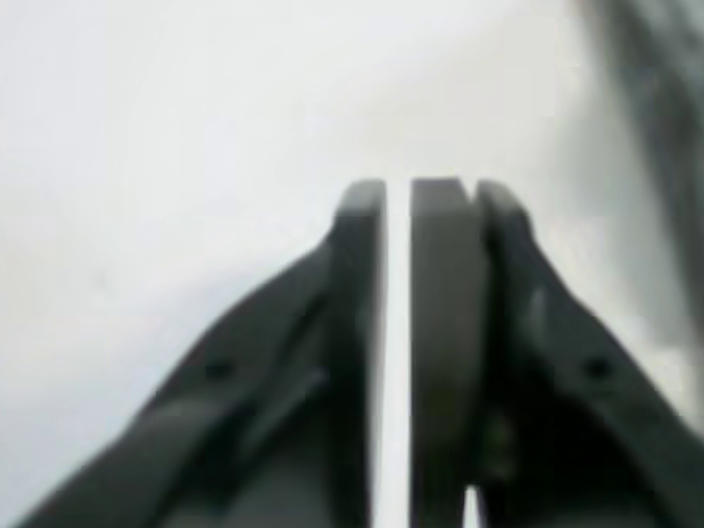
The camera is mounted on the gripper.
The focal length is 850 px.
I'd like to know how much farther point (41, 296) is than point (665, 383) from where the camera is. Give it in centimeters. 4.8 cm
I need to know: is point (279, 2) over 34 cm from the camera? No
What distance separates point (279, 2) from point (139, 276) (centimeters)? 6.3 cm
Please tell me the depth of point (628, 77) as seen from the camera. Give it in centimeters. 14.3 cm
I'd like the distance from the camera to point (603, 61). Give it in centimeters. 14.4 cm
Looking at this photo, what's the depth of point (31, 78) (centimeters)? 18.8 cm
